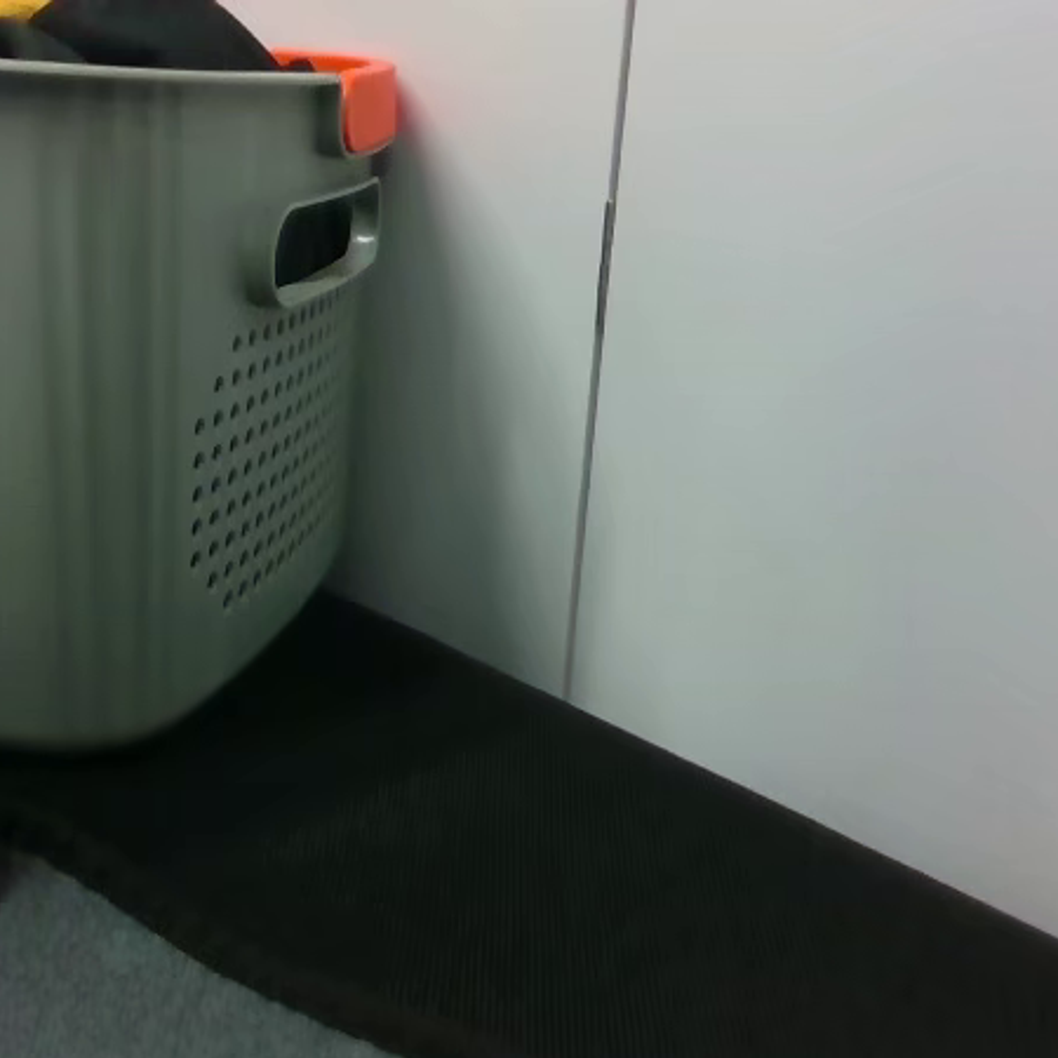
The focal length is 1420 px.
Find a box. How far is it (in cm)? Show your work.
Location: (78, 400)
Opposite edges: (55, 747), (86, 66)
Apparent size = √((86 − 55)² + (747 − 66)²) = 682 px
Actual size ≈ 18.7 cm
Depth = focal length × actual size / apparent size = 1420 × 18.7 / 682 = 38.9 cm
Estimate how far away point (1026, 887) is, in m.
0.418
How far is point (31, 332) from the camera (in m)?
0.356
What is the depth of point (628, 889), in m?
0.389
